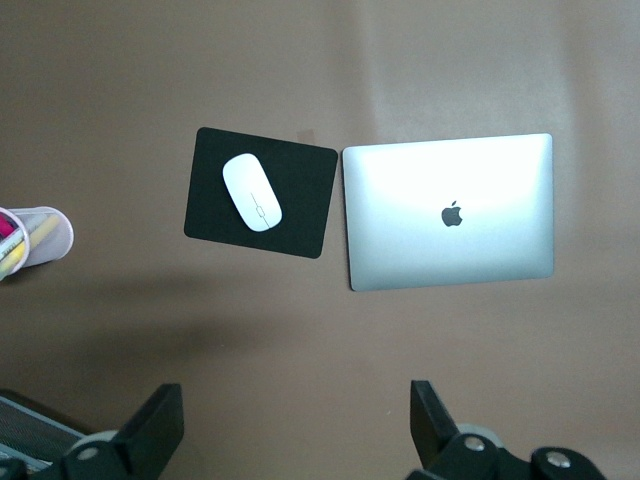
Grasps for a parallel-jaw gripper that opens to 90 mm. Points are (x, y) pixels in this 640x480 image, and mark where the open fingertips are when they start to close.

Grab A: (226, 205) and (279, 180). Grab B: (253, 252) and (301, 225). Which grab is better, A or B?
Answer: A

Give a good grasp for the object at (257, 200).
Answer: [[229, 203], [277, 182]]

